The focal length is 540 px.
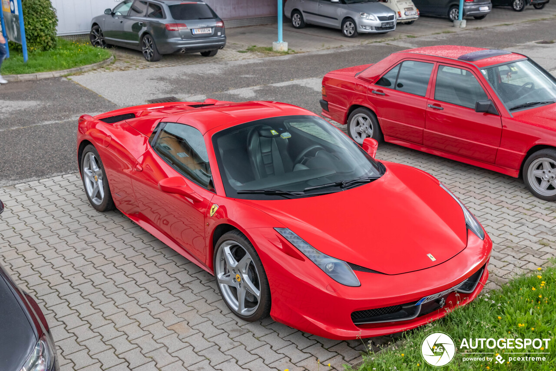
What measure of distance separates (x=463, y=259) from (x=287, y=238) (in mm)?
1296

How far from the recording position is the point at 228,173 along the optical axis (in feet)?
14.7

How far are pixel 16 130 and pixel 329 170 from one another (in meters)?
6.59

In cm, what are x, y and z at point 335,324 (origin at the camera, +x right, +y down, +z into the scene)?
(39, 93, 365)

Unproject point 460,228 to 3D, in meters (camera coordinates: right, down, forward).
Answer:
(1.44, 0.34, 4.28)

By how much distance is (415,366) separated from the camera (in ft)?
11.7

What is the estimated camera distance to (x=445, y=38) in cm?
1936

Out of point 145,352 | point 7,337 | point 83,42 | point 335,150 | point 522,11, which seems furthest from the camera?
point 522,11

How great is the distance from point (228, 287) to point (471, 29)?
20.4m

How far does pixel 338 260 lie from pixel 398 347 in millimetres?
795

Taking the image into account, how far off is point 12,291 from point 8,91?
9.47 m

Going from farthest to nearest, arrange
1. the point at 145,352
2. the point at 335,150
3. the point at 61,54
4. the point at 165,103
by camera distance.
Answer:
the point at 61,54 > the point at 165,103 > the point at 335,150 > the point at 145,352

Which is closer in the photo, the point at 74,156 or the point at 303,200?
the point at 303,200

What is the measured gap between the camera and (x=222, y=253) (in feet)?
14.3

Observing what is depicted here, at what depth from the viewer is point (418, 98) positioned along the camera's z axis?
7.52 meters

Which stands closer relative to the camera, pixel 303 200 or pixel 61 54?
pixel 303 200

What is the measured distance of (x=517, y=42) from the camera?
60.7 ft

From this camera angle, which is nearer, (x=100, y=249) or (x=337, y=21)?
(x=100, y=249)

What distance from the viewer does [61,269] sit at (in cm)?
512

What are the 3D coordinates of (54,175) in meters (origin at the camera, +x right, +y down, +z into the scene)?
(-3.05, -0.13, 7.42)

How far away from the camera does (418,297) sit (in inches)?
143

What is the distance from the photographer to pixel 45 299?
15.3ft

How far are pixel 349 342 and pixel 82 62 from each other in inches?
463
